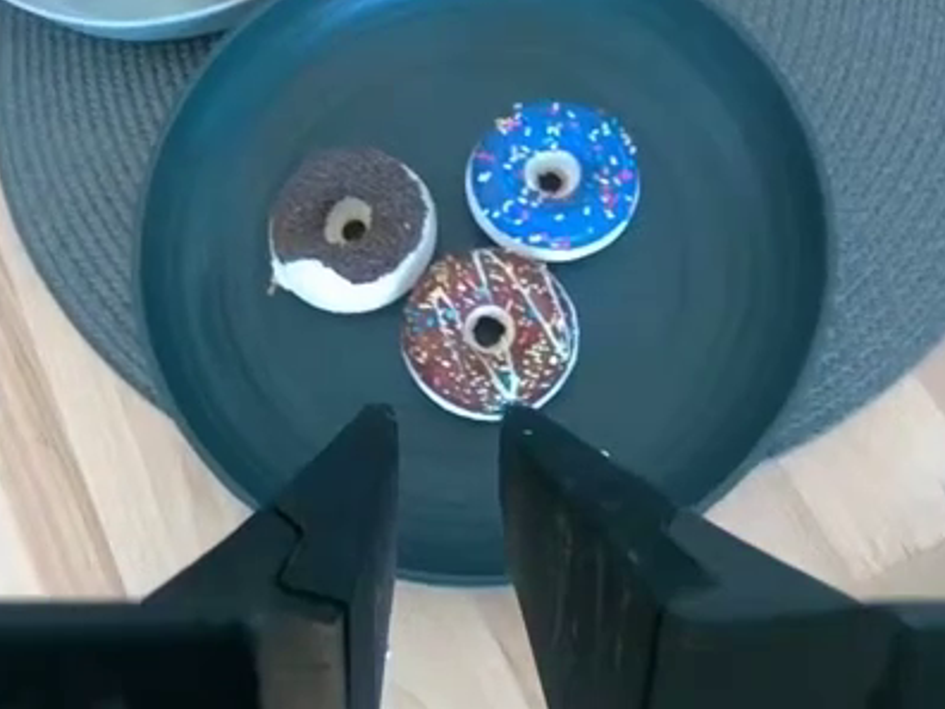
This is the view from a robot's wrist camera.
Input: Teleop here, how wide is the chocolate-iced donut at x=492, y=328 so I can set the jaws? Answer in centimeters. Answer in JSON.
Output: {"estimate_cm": 4.9}
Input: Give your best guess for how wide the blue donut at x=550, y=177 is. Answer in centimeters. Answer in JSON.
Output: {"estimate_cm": 4.8}
